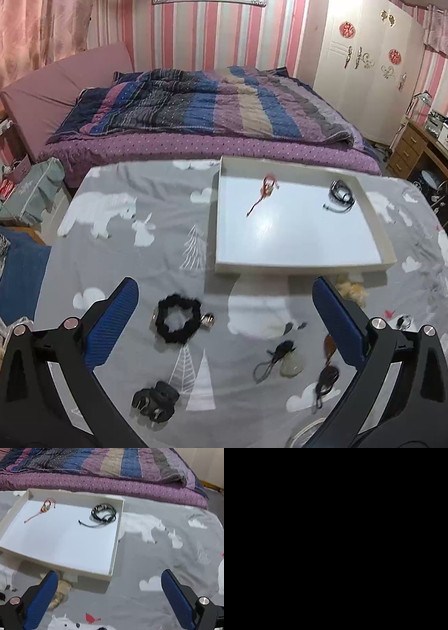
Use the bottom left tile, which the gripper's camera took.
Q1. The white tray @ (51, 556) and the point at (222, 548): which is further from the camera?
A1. point at (222, 548)

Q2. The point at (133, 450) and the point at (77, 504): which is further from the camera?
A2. point at (133, 450)

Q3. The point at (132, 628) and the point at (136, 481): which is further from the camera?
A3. point at (136, 481)

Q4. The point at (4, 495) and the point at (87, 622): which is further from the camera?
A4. point at (4, 495)

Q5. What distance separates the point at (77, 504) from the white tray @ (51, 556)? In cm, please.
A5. 18.9

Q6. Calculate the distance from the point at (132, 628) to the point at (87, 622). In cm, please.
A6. 8.9

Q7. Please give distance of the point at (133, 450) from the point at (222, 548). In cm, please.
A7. 143.1

